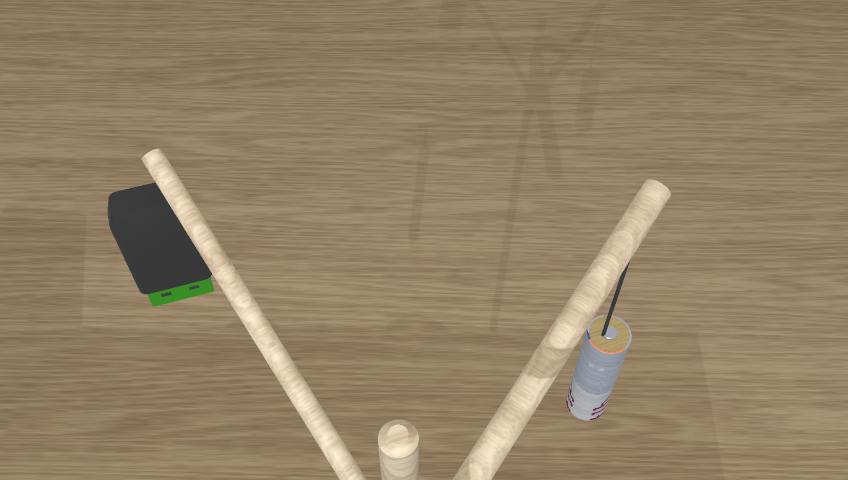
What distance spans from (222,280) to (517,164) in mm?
1429

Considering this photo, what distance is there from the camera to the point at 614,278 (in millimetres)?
290

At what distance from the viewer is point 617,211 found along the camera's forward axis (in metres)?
1.590

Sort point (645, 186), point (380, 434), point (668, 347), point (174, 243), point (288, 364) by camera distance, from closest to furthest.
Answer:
point (380, 434) < point (288, 364) < point (174, 243) < point (645, 186) < point (668, 347)

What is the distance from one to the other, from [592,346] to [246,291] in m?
0.170

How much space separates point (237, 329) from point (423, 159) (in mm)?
462

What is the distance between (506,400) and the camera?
10.93 inches

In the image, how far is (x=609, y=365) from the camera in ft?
1.227

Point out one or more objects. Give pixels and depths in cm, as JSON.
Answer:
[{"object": "plug", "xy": [156, 246], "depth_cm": 27.1}]

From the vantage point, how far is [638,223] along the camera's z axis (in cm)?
29.4

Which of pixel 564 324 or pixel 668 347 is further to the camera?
pixel 668 347

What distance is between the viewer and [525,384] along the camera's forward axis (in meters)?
0.277

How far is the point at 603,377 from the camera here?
15.06 inches

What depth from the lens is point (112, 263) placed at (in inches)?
59.96

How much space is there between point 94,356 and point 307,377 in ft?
1.105

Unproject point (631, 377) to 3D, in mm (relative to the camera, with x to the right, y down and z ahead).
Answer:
(320, 212, 1404)

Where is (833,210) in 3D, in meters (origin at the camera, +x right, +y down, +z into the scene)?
(0.716, -0.052, 1.593)

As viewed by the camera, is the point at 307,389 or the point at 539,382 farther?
the point at 539,382
